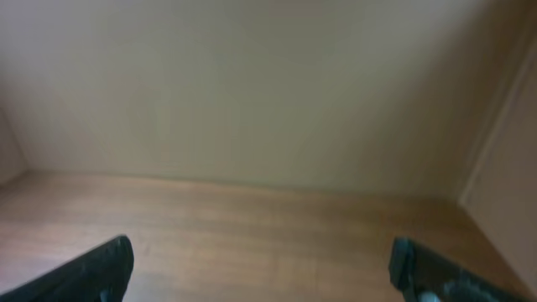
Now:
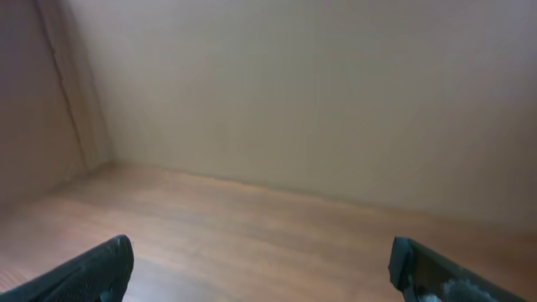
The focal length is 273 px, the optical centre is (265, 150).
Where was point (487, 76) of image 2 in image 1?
[358, 90]
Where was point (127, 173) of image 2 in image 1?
[48, 183]
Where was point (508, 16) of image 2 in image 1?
[366, 50]
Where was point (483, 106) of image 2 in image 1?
[356, 111]
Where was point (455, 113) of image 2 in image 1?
[339, 116]
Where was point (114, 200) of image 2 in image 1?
[43, 214]
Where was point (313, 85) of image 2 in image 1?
[232, 95]
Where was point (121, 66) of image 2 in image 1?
[26, 72]
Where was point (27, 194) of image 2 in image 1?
out of view
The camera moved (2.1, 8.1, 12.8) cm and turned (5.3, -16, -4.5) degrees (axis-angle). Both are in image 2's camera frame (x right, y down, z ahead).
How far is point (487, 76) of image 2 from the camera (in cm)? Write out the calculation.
Match in image 1: (358, 90)
Lens distortion: small
Corrected for the turn = (358, 90) rotated by (-5.3, 16, 4.5) degrees = (457, 121)
Parallax in y = 121 - 76 = 45 px
Pixels from centre = 121 - 150 = -29 px
Depth = (focal length × move down - pixels from centre × move ahead) / parallax = (273 × 8.1 - (-29) × 12.8) / 45 = (2211.3 - (-371.2)) / 45 = 2582.5 / 45 = 57.4 cm
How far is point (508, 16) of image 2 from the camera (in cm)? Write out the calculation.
Match in image 1: (366, 50)
Lens distortion: small
Corrected for the turn = (366, 50) rotated by (-5.3, 16, 4.5) degrees = (469, 77)
Parallax in y = 77 - 16 = 61 px
Pixels from centre = 77 - 150 = -73 px
Depth = (focal length × move down - pixels from centre × move ahead) / parallax = (273 × 8.1 - (-73) × 12.8) / 61 = (2211.3 - (-934.4)) / 61 = 3145.7 / 61 = 51.6 cm
